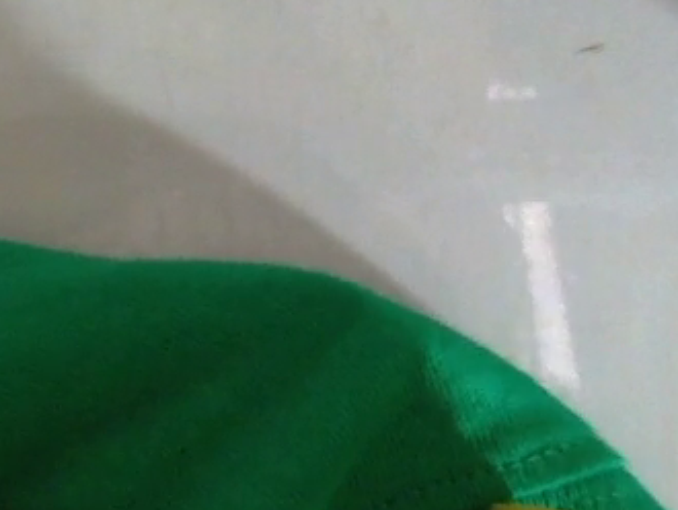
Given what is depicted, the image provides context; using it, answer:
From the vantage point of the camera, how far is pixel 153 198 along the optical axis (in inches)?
4.19

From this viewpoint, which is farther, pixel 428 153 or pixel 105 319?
pixel 428 153

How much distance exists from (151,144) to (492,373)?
0.173 ft

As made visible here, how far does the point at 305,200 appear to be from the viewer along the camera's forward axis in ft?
0.356

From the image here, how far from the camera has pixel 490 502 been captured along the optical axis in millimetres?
94

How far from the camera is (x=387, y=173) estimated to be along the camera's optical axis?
0.110m

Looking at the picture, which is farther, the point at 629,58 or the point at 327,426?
the point at 629,58

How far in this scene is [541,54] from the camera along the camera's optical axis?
115 mm

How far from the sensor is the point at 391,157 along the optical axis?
11.1cm

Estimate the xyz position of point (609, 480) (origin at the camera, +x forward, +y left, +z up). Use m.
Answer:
(0.098, -0.031, -0.026)

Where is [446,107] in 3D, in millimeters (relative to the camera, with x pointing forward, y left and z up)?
(113, -14, 20)

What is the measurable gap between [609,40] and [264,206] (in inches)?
2.09

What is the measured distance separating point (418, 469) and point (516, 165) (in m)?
0.044

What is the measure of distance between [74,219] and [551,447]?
66mm

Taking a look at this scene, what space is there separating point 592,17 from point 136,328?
76 mm

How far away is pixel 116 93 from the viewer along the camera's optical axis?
0.354 feet

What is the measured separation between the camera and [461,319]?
0.109 m

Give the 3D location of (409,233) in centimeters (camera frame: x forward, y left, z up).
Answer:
(10.9, -0.9, 0.3)

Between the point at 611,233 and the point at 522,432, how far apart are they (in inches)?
1.27

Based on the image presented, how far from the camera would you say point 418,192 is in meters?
0.110
